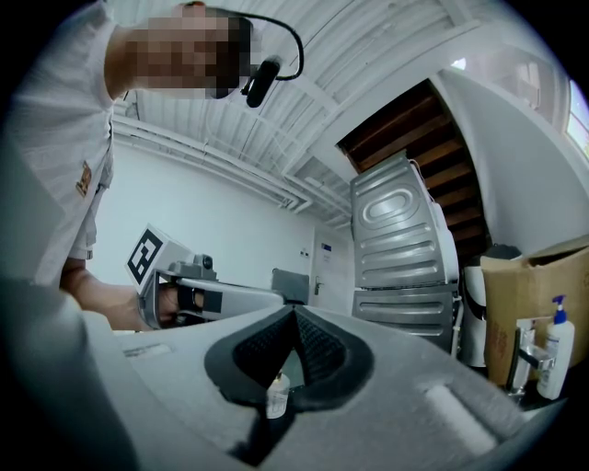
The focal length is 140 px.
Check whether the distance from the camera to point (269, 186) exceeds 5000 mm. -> no
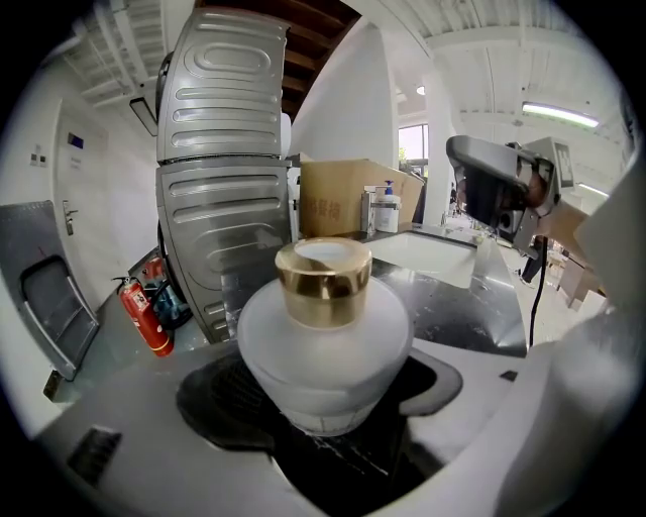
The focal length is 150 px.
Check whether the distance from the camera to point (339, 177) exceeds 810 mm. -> no
